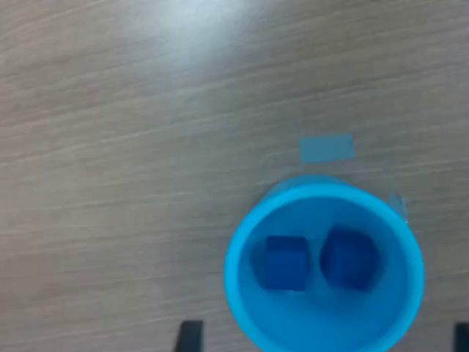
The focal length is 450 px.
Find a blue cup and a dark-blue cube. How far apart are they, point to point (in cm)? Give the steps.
Blue cup: at (325, 318), depth ≈ 27.0 cm
Dark-blue cube: at (286, 264), depth ≈ 27.3 cm
Gap across the image ≈ 3.9 cm
Depth gap = 27.3 − 27.0 = 0.3 cm
Straight-line distance = √(gap across the image² + depth gap²) = √(3.9² + 0.3²) = 3.9 cm
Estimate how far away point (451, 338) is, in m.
0.304
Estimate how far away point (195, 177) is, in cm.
30.0
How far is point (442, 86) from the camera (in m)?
0.273
